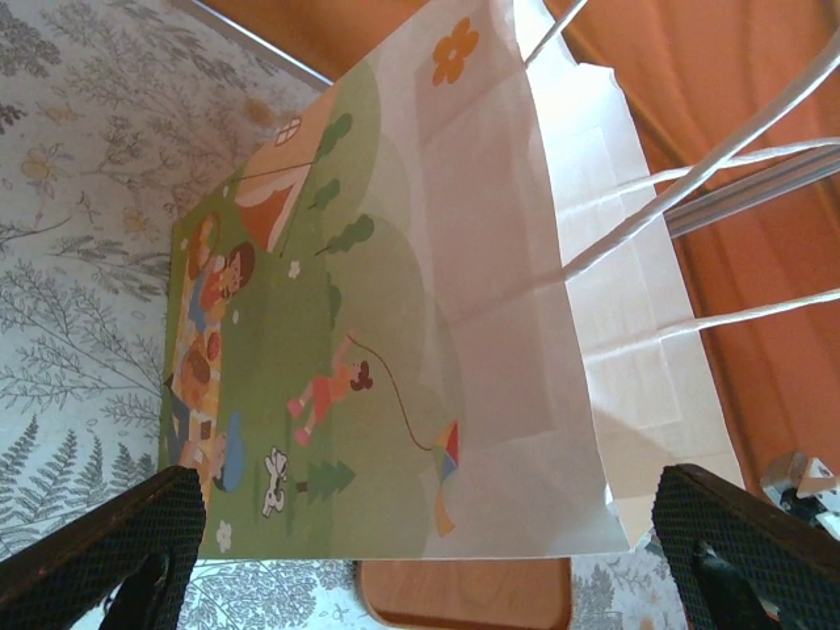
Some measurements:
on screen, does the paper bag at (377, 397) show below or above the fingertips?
In the picture, the paper bag at (377, 397) is above the fingertips.
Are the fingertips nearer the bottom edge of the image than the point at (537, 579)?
No.
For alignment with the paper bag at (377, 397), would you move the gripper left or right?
Left, as far as I can tell.
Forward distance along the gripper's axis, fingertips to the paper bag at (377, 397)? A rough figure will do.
About 8 cm along the axis.
